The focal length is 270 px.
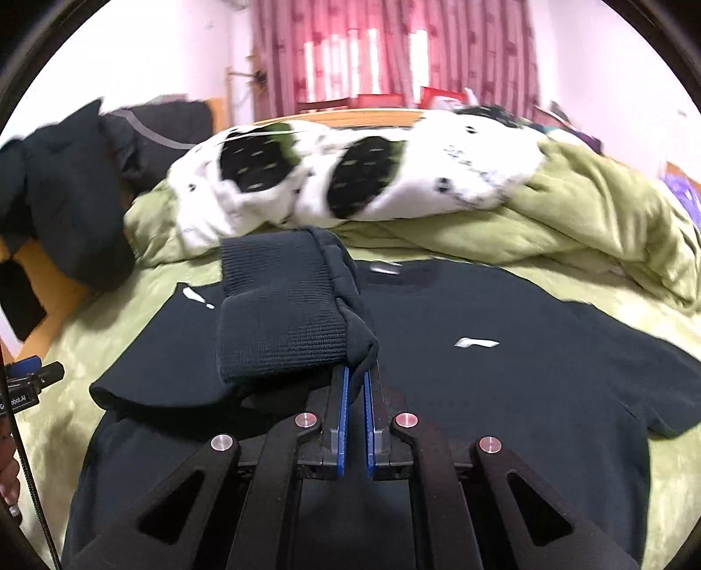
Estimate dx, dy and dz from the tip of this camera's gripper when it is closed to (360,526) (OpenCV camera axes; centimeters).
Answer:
(0.2, 12.7, 1.4)

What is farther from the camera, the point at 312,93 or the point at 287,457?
the point at 312,93

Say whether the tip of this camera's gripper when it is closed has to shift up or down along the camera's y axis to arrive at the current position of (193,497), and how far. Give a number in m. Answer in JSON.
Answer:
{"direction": "down", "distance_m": 0.017}

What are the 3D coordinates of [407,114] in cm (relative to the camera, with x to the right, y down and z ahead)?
(15.3, -54.5, 65.3)

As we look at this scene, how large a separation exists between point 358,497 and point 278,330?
0.148 m

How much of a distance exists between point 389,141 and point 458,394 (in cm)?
41.5

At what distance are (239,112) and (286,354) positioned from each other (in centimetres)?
255.3

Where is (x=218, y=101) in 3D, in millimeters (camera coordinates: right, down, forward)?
(-498, -715, 692)

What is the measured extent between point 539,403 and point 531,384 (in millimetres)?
24

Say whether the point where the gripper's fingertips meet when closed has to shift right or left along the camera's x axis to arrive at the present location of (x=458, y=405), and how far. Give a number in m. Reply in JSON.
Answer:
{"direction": "right", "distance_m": 0.093}

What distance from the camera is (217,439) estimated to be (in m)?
0.065

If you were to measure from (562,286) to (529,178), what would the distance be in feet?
0.644

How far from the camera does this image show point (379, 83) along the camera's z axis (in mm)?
1547

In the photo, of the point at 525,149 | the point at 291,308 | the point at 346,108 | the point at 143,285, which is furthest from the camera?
the point at 346,108

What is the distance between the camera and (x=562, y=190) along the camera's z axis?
32.9 cm

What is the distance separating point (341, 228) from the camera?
0.484 metres

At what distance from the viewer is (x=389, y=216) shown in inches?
16.64

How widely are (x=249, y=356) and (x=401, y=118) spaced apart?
2.642ft

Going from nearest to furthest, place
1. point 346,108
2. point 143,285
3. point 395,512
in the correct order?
point 395,512, point 143,285, point 346,108

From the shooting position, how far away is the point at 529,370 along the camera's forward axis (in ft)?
0.786

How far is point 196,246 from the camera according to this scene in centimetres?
44.5

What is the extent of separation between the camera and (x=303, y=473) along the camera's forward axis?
0.066 meters

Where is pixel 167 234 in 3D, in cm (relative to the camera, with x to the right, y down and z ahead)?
(-40.0, -13.7, 46.0)

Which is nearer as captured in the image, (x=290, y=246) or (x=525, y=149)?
(x=290, y=246)

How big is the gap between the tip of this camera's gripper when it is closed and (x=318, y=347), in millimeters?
31

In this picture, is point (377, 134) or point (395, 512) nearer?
point (395, 512)

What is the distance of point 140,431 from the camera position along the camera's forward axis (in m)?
0.186
